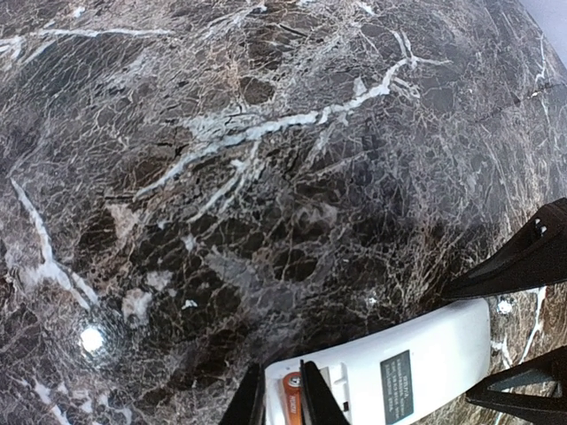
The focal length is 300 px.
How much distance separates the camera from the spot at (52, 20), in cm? 11.5cm.
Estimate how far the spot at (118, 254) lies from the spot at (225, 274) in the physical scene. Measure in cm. 4.6cm.
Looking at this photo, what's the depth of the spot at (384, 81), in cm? 16.2cm.
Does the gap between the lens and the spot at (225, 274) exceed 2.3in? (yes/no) Yes.
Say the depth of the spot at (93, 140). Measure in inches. 4.5in.
